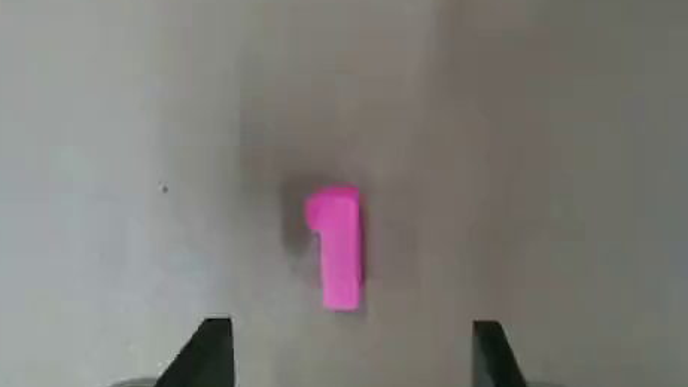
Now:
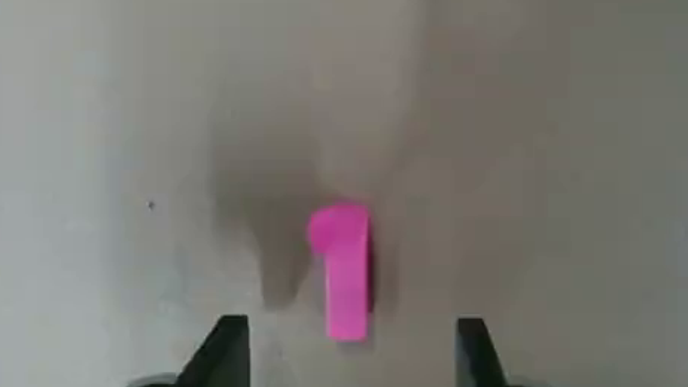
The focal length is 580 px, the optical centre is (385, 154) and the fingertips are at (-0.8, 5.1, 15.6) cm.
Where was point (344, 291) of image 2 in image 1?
[338, 265]
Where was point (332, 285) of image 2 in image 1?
[327, 260]
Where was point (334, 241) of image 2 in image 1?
[329, 221]
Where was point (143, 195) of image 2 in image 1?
[157, 180]
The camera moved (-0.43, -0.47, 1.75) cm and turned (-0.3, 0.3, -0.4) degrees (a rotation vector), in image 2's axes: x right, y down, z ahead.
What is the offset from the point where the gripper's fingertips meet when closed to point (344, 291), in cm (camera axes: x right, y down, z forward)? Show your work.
Match in image 1: (338, 265)
Lens distortion: small
Corrected for the turn = (338, 265) rotated by (0.3, -0.3, 0.4) degrees = (334, 262)
Disparity in y = 262 - 291 = -29 px
Pixels from centre = 262 - 154 = 108 px
Depth = (focal length * move down - pixels from centre * move ahead) / disparity = (580 * (-0.47) - 108 * 1.75) / (-29) = (-272.6 - 189) / (-29) = -461.6 / (-29) = 15.9 cm
Right of the camera = (x - centre x) * depth / focal length = (344 - 385) * 15.9 / 580 = -1.1 cm
Down from the camera = (y - centre y) * depth / focal length = (291 - 154) * 15.9 / 580 = 3.8 cm
Offset = (right, down, depth) - fingertips = (-1.1, 3.8, 15.9) - (-0.8, 5.1, 15.6) = (-0.3, -1.3, 0.3) cm
Between the fingers? maybe
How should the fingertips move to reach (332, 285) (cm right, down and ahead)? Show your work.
Match in image 1: (327, 260)
Lens distortion: small
Corrected for the turn = (327, 260) rotated by (0.3, -0.3, 0.4) degrees = (323, 257)
Disparity in y = 257 - 285 = -28 px
Pixels from centre = 257 - 154 = 103 px
Depth = (focal length * move down - pixels from centre * move ahead) / disparity = (580 * (-0.47) - 103 * 1.75) / (-28) = (-272.6 - 180.25) / (-28) = -452.85 / (-28) = 16.2 cm
Right of the camera = (x - centre x) * depth / focal length = (332 - 385) * 16.2 / 580 = -1.5 cm
Down from the camera = (y - centre y) * depth / focal length = (285 - 154) * 16.2 / 580 = 3.7 cm
Offset = (right, down, depth) - fingertips = (-1.5, 3.7, 16.2) - (-0.8, 5.1, 15.6) = (-0.7, -1.4, 0.6) cm
Between the fingers? maybe
